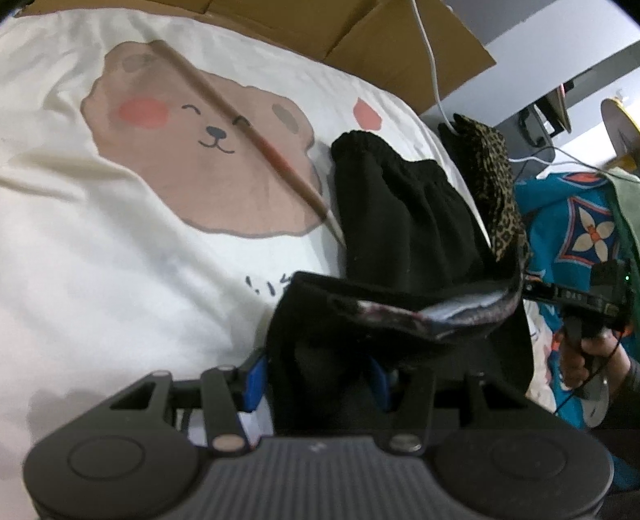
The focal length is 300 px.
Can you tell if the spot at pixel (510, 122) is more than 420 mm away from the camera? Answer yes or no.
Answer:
yes
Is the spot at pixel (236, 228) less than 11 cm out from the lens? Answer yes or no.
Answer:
no
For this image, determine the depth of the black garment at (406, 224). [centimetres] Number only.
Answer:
23.1
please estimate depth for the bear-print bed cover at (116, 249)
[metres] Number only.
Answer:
0.123
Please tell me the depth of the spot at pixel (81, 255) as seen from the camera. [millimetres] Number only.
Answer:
110
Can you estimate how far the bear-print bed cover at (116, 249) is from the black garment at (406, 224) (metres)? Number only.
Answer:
0.199
